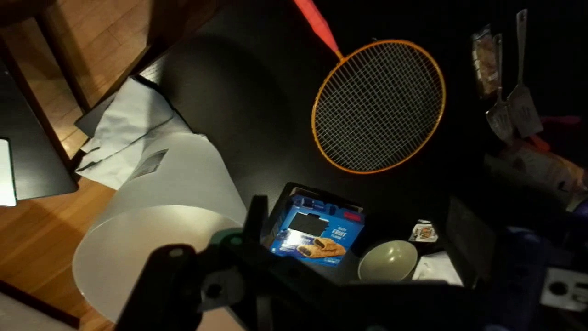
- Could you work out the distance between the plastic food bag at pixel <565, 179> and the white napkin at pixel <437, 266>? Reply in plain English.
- Straight-line distance, the plastic food bag at pixel <565, 179> to the white napkin at pixel <437, 266>: 14.9 in.
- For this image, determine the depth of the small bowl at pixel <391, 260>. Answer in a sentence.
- From the viewpoint of this photo, the small bowl at pixel <391, 260> is 37.0 in away.
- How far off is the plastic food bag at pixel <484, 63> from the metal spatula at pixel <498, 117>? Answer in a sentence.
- The actual distance between the metal spatula at pixel <498, 117> and the plastic food bag at pixel <484, 63> is close to 6.0 in.
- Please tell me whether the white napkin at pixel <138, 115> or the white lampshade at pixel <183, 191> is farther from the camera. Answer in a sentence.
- Looking at the white napkin at pixel <138, 115> and the white lampshade at pixel <183, 191>, the one further back is the white napkin.
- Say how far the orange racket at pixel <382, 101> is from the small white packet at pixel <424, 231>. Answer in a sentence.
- The distance separating the orange racket at pixel <382, 101> and the small white packet at pixel <424, 231> is roughly 16.7 in.
